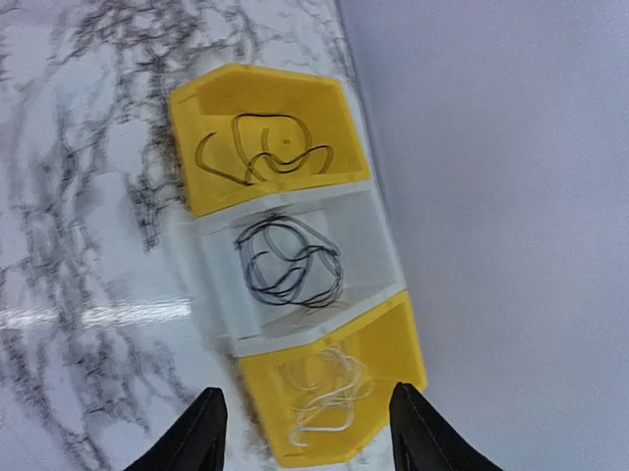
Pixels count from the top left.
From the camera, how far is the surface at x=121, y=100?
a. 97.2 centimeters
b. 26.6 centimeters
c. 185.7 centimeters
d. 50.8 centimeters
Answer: b
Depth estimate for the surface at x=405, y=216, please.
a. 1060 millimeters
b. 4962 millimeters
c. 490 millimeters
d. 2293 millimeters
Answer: c
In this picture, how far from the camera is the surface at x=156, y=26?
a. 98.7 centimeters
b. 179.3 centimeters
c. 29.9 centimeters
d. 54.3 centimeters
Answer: c
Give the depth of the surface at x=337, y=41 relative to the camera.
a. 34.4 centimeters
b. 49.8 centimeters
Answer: b
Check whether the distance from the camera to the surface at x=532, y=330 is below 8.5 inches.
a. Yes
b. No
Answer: b
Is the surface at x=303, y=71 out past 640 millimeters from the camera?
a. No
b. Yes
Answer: a
